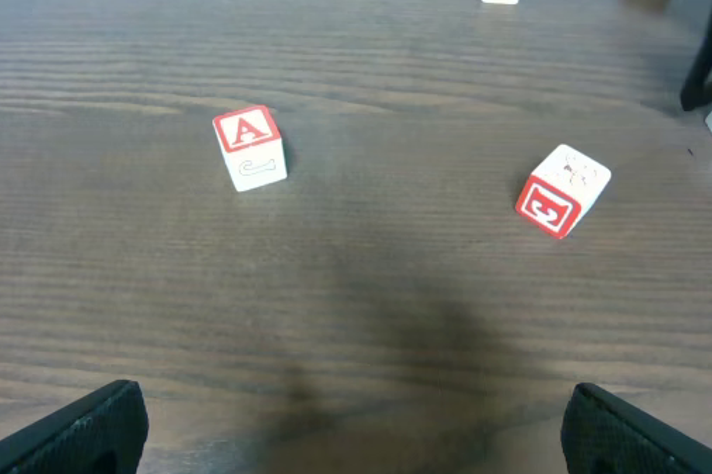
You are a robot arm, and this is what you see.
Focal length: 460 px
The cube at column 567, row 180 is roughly 0.03 m across.
